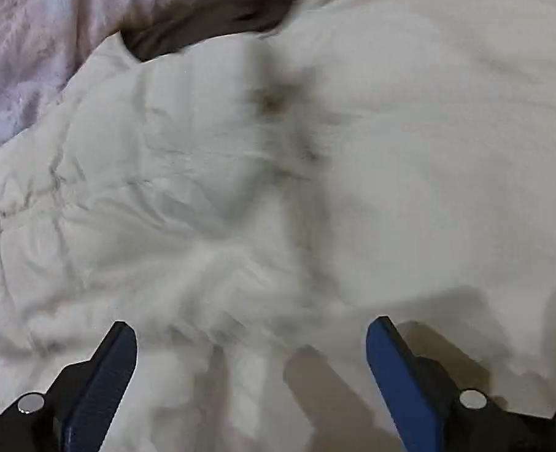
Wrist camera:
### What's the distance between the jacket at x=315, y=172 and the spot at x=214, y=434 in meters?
0.142

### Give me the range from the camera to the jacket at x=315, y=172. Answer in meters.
0.199

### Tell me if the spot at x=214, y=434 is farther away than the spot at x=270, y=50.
no

